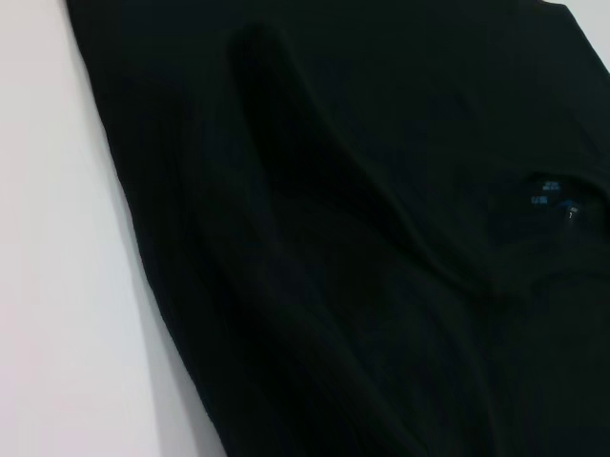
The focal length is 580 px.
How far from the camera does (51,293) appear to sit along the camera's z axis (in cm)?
19.1

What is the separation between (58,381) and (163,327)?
3.9cm

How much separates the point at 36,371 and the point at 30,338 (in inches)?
0.42

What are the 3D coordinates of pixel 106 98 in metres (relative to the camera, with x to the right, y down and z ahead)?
(-0.079, -0.055, 0.242)

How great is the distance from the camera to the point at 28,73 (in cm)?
23.0

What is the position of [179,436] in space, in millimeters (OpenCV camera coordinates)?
(-38, 66, 188)

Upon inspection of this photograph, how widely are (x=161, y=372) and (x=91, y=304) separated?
0.107 feet

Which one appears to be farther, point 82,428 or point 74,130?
point 74,130

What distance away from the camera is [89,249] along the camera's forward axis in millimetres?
205

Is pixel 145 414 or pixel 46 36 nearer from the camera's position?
pixel 145 414

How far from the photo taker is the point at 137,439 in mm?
181

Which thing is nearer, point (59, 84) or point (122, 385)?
point (122, 385)

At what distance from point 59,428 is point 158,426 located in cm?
3.0

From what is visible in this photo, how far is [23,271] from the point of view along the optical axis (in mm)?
190

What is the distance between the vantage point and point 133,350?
0.639ft

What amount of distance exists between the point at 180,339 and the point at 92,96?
4.30 inches

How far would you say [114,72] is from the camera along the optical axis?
0.816 feet

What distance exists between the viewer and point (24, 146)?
0.700ft

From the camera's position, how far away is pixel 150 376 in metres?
0.193

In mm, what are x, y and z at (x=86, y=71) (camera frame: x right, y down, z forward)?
(-89, -67, 245)

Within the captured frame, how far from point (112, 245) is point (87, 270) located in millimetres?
14
